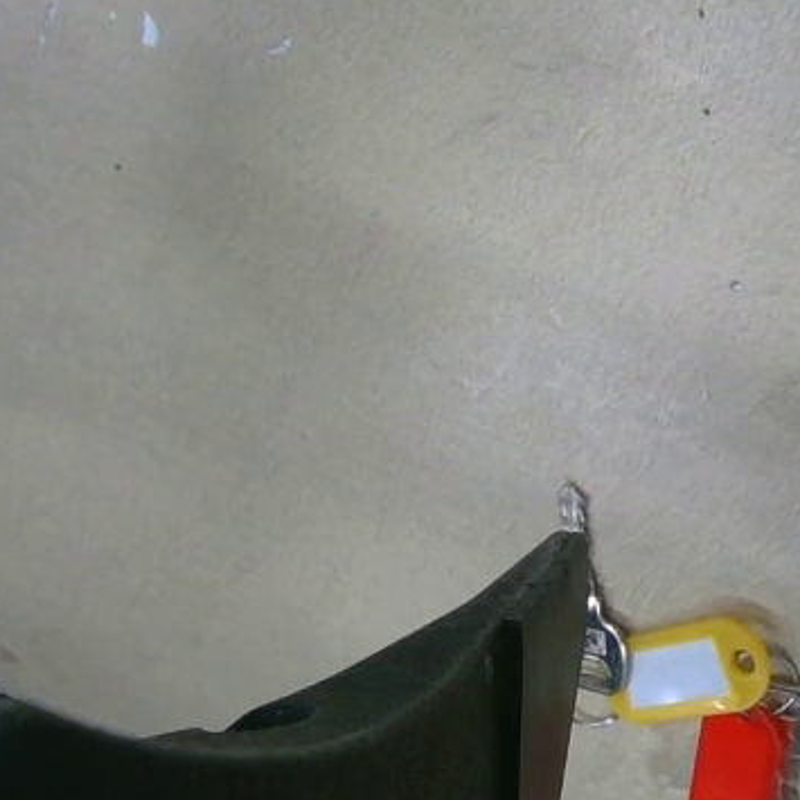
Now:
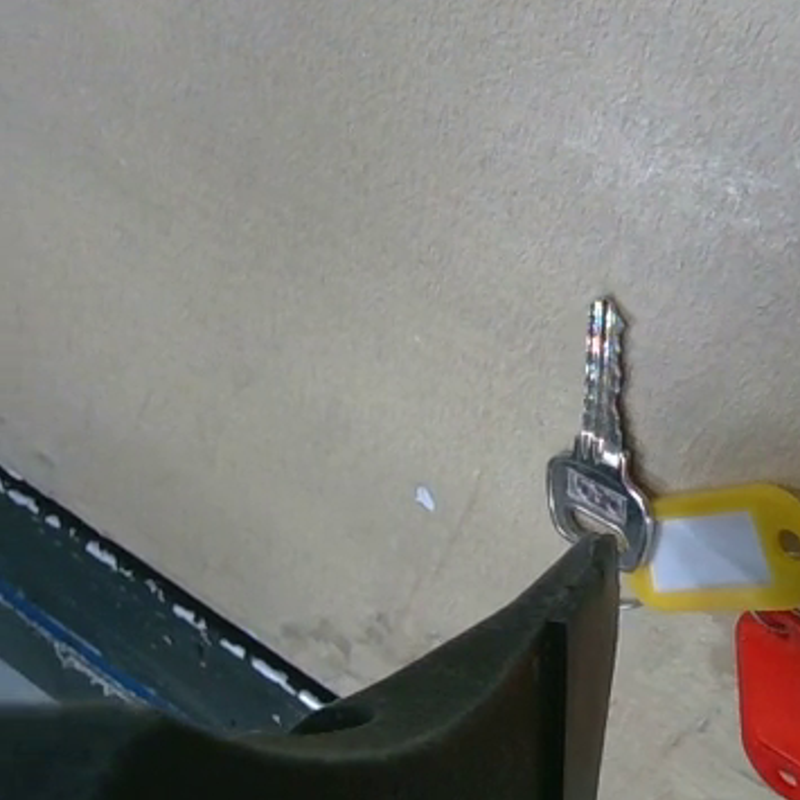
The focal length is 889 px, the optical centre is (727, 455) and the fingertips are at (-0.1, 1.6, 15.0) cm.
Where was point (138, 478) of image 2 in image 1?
[117, 663]
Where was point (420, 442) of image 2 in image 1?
[407, 608]
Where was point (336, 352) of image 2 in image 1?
[340, 538]
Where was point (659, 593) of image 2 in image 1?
[635, 709]
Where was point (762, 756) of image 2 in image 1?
out of view
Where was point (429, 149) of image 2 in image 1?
[437, 388]
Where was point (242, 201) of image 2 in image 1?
[271, 425]
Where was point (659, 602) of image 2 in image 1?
[634, 716]
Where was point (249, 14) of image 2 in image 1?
[298, 297]
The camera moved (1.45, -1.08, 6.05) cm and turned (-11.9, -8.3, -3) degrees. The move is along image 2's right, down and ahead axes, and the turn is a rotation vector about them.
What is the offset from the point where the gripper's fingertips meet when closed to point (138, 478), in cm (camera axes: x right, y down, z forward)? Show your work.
Match in image 1: (117, 663)
Lens distortion: small
With the camera's turn undone = (117, 663) rotated by (11.9, 8.3, 3) degrees = (297, 440)
Shift in x = 297 - 138 = 159 px
Pixels from centre = 297 - 727 = -430 px
Depth = (focal length · move right - pixels from centre · move ahead) / shift = (889 · 1.45 - (-430) · 6.05) / 159 = (1289.05 - (-2601.5)) / 159 = 3890.55 / 159 = 24.5 cm
Right of the camera ≈ -16.5 cm
Down from the camera ≈ 0.6 cm
Offset = (right, down, depth) - fingertips = (-16.5, 0.6, 24.5) - (-0.1, 1.6, 15.0) = (-16.4, -1.0, 9.5) cm
Between the fingers? no
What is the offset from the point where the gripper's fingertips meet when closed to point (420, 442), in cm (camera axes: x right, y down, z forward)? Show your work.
Match in image 1: (407, 608)
Lens distortion: small
With the camera's turn undone = (407, 608) rotated by (11.9, 8.3, 3) degrees = (547, 407)
Shift in x = 547 - 420 = 127 px
Pixels from centre = 547 - 727 = -180 px
Depth = (focal length · move right - pixels from centre · move ahead) / shift = (889 · 1.45 - (-180) · 6.05) / 127 = (1289.05 - (-1089)) / 127 = 2378.05 / 127 = 18.7 cm
Right of the camera = (x - centre x) · depth / focal length = (420 - 727) · 18.7 / 889 = -6.5 cm
Down from the camera = (y - centre y) · depth / focal length = (442 - 455) · 18.7 / 889 = -0.3 cm
Offset = (right, down, depth) - fingertips = (-6.5, -0.3, 18.7) - (-0.1, 1.6, 15.0) = (-6.4, -1.9, 3.7) cm
Between the fingers? no
